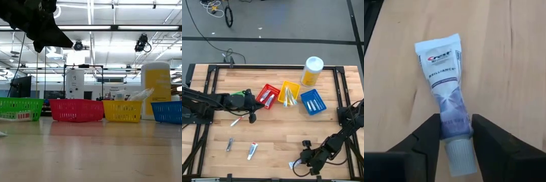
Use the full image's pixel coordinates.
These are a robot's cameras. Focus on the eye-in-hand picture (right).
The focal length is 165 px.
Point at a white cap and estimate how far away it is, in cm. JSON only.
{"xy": [459, 154], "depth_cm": 9.3}
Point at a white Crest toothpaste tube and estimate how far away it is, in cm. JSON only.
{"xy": [444, 86], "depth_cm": 10.7}
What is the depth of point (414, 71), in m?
0.135
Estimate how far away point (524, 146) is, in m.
0.066
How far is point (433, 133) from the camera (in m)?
0.076
